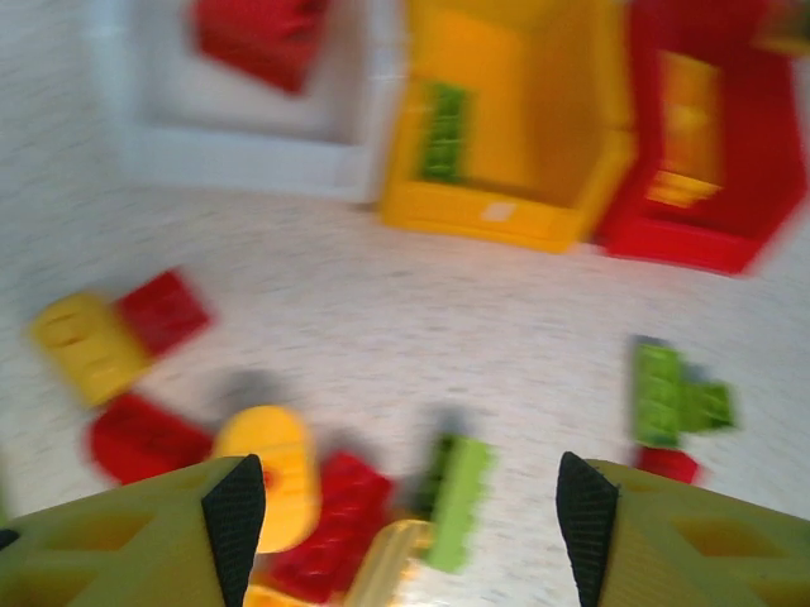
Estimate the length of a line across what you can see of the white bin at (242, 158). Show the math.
Real size ≈ 12.0 cm
Opposite edges: (104, 101), (392, 101)
Apparent size = 392 − 104 = 288 px
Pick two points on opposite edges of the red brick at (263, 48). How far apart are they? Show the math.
Real size ≈ 6.5 cm
Opposite edges: (198, 48), (318, 48)
Apparent size = 318 − 198 = 120 px
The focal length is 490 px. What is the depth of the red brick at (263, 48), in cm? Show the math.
Distance from the camera = focal length × real size / apparent size = 490 × 6.5 / 120 = 26.5 cm
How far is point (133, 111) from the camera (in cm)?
20.9
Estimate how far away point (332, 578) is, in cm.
22.6
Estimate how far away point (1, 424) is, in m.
0.216
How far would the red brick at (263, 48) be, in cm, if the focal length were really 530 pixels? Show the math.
Distance from the camera = focal length × real size / apparent size = 530 × 6.5 / 120 = 28.7 cm
